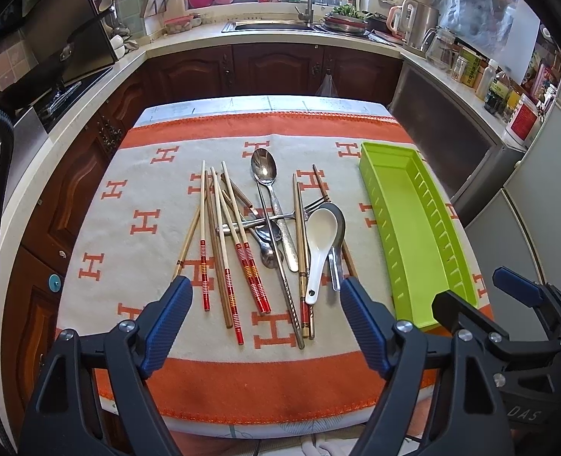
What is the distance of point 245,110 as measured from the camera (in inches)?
18.76

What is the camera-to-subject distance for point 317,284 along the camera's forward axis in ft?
0.853

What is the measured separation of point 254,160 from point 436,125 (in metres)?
0.744

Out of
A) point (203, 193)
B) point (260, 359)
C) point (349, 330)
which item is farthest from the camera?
point (203, 193)

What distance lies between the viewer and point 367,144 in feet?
1.174

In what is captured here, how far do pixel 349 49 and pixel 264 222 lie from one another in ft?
2.887

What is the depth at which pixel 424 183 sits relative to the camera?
13.40 inches

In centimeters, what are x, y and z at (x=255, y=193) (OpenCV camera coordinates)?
(-3.6, -5.2, 34.2)

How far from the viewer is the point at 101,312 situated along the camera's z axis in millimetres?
222

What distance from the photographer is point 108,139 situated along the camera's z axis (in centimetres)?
49.0

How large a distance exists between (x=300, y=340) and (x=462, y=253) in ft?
0.812

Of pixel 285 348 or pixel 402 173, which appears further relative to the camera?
pixel 402 173

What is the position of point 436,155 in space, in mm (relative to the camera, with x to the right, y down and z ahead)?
(587, -254, 690)

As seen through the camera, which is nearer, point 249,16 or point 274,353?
point 274,353

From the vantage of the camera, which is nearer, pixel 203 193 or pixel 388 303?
pixel 388 303

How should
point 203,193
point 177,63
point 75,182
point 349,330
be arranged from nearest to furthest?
1. point 349,330
2. point 203,193
3. point 75,182
4. point 177,63

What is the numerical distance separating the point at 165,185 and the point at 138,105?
0.586 meters

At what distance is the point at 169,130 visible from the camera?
0.424 meters

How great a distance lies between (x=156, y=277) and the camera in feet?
0.853

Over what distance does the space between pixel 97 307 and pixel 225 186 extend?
26.4 centimetres

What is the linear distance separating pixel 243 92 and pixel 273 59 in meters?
0.191

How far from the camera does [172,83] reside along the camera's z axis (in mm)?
739

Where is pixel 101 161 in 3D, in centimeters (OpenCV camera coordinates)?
(-48.1, -17.2, 47.0)
